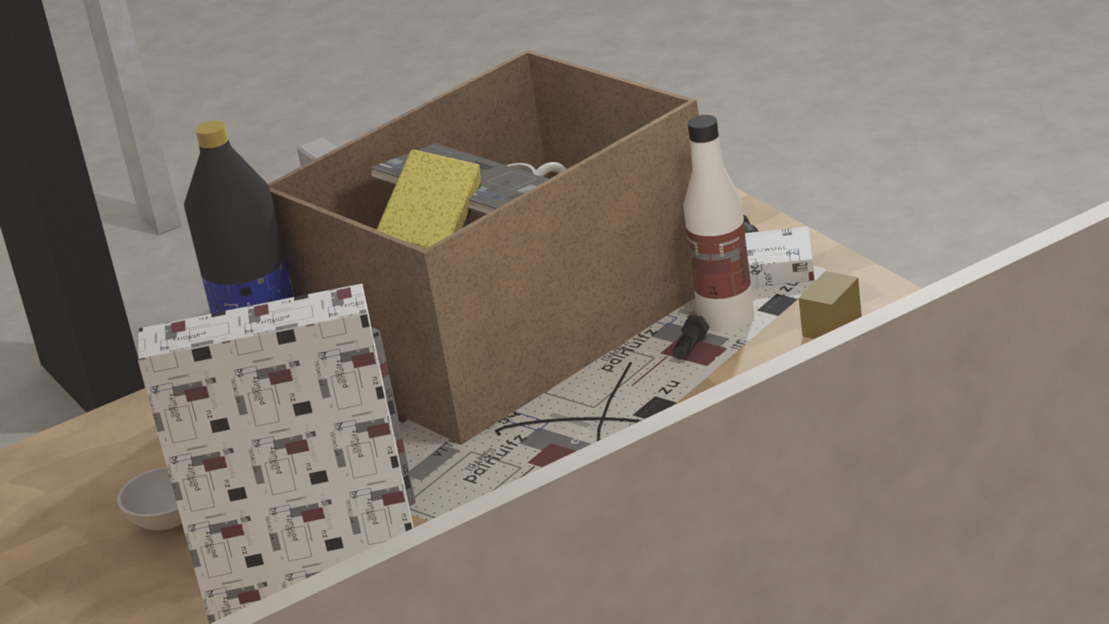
From where this photo was taken, how far away is the bowl at (150, 500)?
[1] 8 feet
[2] 11 feet
Answer:
1
Is the box at (275, 441) at less than 3 feet from the camera?
[1] No
[2] Yes
Answer:
1
Which sits closer to the camera, the spot at pixel (389, 146) or the spot at pixel (295, 591), in this frame?
[1] the spot at pixel (389, 146)
[2] the spot at pixel (295, 591)
Answer:
2
How much is the distance from the spot at pixel (959, 221) to the box at (275, 441)?
[1] 5 feet
[2] 7 feet
Answer:
2
Estimate the camera's range to the bottle at (716, 234).
[1] 27 feet
[2] 8 feet
[3] 4 feet
[4] 15 feet
Answer:
2
Is the bolt at (690, 336) less than 5 feet away from where the picture was taken?
[1] Yes
[2] No
Answer:
2
Relative to the camera, is the spot at pixel (959, 221) nearer than the spot at pixel (618, 408)?
[1] No
[2] Yes
Answer:
1
